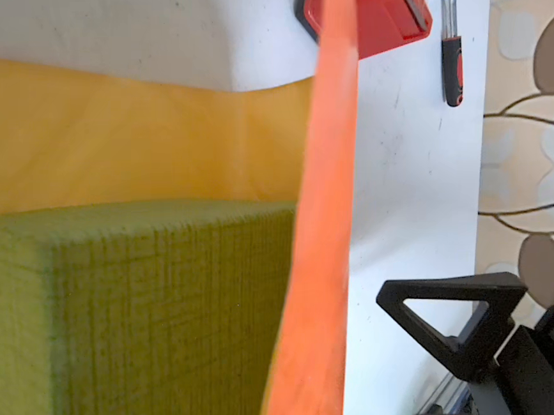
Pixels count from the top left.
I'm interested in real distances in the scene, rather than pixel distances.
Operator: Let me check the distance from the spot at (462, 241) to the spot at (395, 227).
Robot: About 8.9 in
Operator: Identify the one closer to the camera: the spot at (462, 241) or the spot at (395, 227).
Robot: The spot at (395, 227)
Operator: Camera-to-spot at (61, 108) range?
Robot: About 6.4 in
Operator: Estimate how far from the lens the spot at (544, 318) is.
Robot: About 9.7 in
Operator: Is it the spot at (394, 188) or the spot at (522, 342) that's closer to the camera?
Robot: The spot at (522, 342)
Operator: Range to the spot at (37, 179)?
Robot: About 6.2 in
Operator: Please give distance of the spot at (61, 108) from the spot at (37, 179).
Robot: About 1.1 in
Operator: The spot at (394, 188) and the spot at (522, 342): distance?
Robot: About 7.6 in
